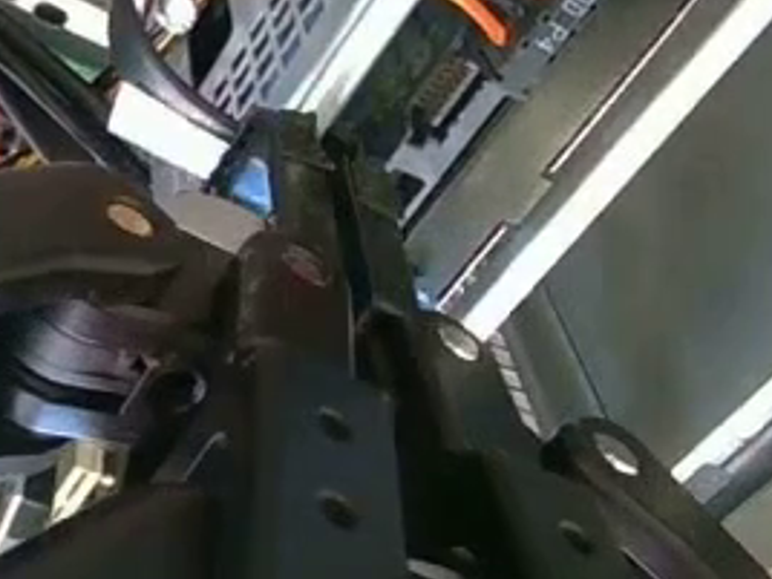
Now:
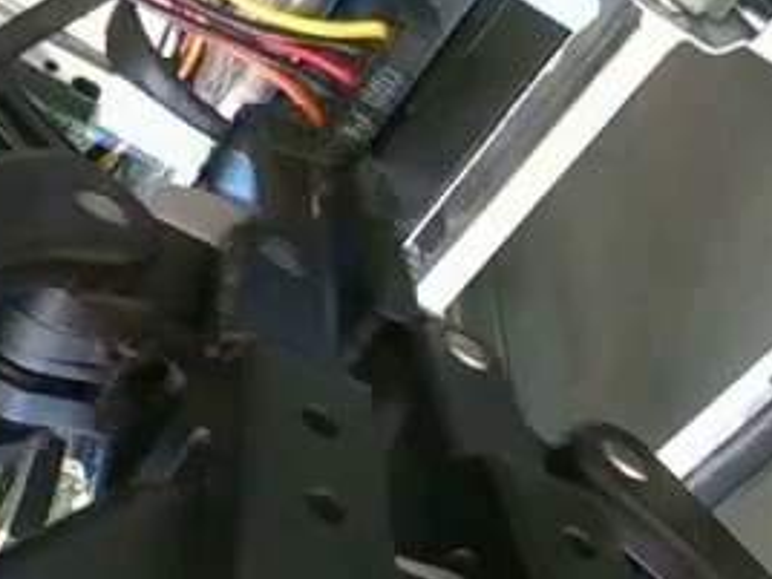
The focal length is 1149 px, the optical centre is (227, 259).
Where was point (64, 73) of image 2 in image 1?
[24, 0]
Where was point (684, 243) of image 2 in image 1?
[733, 124]
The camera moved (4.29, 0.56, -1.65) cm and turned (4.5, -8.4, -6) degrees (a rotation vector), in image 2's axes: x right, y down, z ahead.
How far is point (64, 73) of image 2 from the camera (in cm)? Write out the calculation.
In image 1: (24, 0)
Lens distortion: small
Corrected for the turn = (24, 0) rotated by (-4.5, 8.4, 6) degrees = (219, 86)
Parallax in x = 219 − 64 = 155 px
Pixels from centre = 219 − 227 = -8 px
Depth = (focal length × move right − pixels from centre × move ahead) ÷ parallax = (1149 × 4.29 − (-8) × (-1.65)) ÷ 155 = (4929.21 − 13.2) ÷ 155 = 4916.01 ÷ 155 = 31.7 cm
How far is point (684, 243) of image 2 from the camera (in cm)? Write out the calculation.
In image 1: (733, 124)
Lens distortion: small
Corrected for the turn = (733, 124) rotated by (-4.5, 8.4, 6) degrees = (954, 274)
Parallax in x = 954 − 684 = 270 px
Pixels from centre = 954 − 227 = 727 px
Depth = (focal length × move right − pixels from centre × move ahead) ÷ parallax = (1149 × 4.29 − 727 × (-1.65)) ÷ 270 = (4929.21 − (-1199.55)) ÷ 270 = 6128.76 ÷ 270 = 22.7 cm
